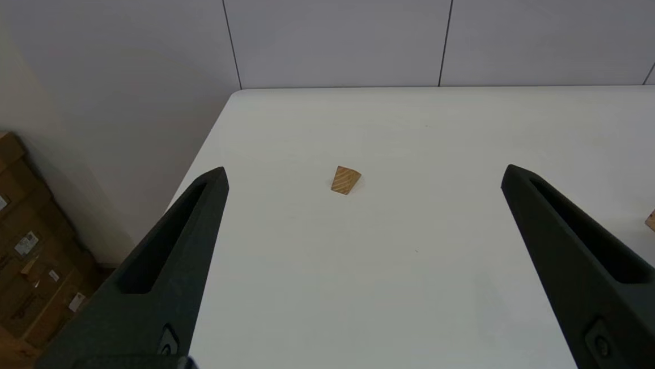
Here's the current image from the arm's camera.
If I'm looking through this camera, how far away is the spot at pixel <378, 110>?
Around 66.1 cm.
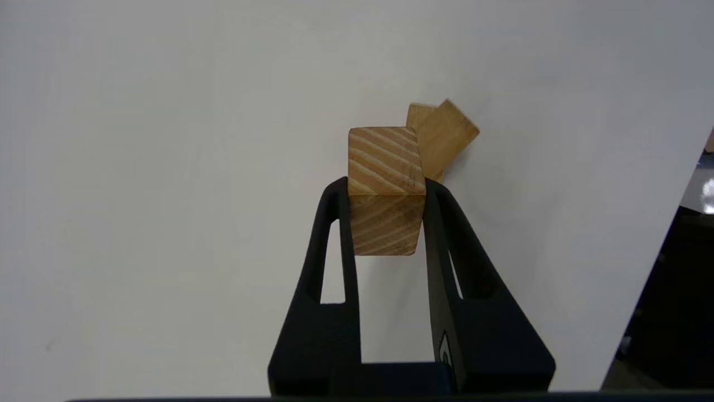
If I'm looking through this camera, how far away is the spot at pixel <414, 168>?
Around 12.0 cm.
